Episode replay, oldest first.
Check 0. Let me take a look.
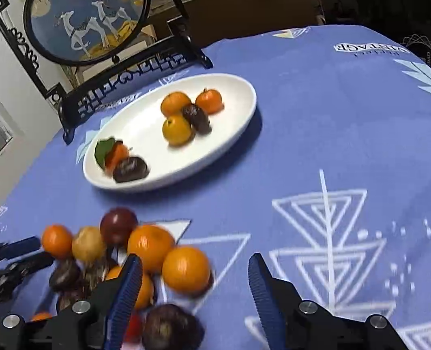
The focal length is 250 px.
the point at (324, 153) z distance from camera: 9.4 inches
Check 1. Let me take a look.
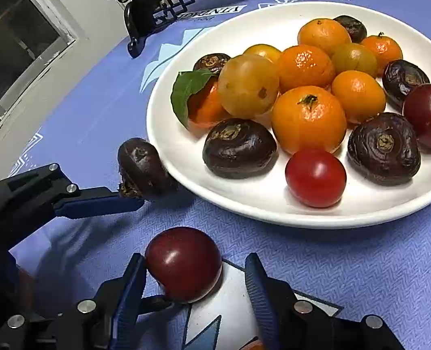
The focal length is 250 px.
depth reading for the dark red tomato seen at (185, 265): 4.4 inches
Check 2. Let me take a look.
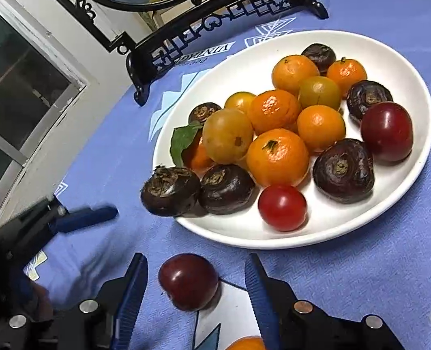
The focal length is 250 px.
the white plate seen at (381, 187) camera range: 5.2 inches
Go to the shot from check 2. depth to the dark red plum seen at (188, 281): 5.8 inches
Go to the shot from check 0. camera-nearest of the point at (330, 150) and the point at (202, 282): The point at (202, 282)
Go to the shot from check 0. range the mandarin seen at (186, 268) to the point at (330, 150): 7.2 inches
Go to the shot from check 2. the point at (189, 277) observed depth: 5.8 inches
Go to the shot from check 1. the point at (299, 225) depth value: 3.9 inches
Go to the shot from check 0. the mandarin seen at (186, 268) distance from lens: 6.5 inches
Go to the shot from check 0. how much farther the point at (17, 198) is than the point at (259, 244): 8.9 inches
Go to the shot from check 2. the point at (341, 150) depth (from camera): 5.7 inches
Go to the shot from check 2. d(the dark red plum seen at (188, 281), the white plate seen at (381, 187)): 5.3 inches
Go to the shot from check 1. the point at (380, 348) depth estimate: 2.0 inches
